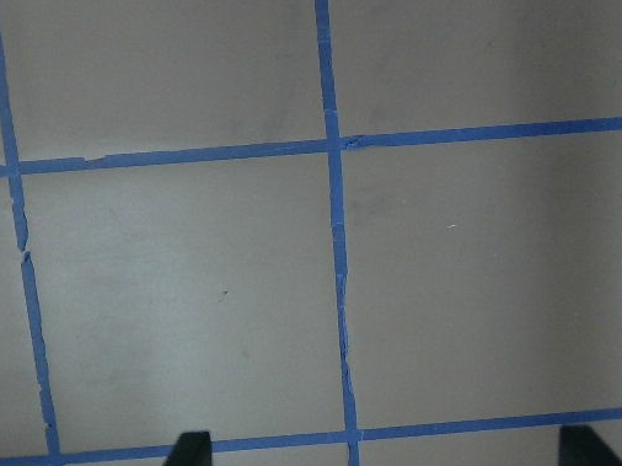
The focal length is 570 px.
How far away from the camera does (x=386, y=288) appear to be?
0.453 meters

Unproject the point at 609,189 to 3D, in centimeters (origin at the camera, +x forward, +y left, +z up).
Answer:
(43.9, -23.5, 3.4)

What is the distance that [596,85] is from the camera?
0.428 meters

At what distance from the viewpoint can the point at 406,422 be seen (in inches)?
18.42

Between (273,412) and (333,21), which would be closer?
(333,21)

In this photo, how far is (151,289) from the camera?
455 millimetres

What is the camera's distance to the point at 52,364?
464 mm

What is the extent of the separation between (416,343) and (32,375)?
1.012 ft

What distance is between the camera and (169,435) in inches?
18.57

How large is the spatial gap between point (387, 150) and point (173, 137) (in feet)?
0.536

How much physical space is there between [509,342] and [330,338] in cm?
14.6

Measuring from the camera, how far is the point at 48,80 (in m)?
0.435

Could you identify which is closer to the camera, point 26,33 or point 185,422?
point 26,33

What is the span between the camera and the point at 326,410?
0.467 m

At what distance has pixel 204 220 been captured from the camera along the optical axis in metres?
0.448

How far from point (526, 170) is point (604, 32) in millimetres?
118

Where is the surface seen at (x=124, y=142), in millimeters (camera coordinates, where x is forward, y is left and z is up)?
(440, 141, 69)

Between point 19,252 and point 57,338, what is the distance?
73mm

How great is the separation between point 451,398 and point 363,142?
0.222 metres

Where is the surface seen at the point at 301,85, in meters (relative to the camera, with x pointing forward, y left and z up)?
(0.433, 0.007, 0.111)
